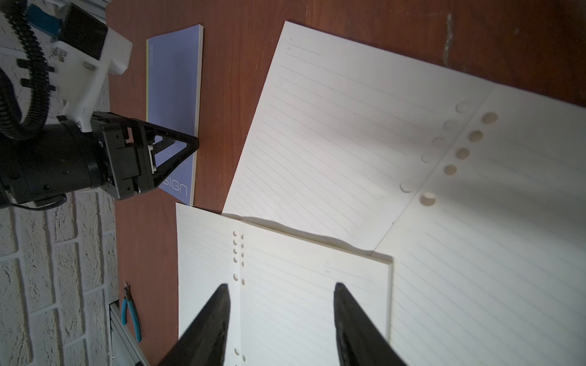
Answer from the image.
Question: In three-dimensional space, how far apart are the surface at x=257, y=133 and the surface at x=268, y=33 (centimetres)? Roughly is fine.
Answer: 8 cm

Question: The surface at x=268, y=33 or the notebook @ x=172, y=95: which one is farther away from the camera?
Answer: the notebook @ x=172, y=95

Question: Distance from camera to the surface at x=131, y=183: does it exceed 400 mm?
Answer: no

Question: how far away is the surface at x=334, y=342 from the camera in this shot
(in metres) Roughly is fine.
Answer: 0.17 m

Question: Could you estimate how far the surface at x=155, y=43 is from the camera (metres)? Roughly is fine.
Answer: 0.31 m

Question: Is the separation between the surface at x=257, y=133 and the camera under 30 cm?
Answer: yes

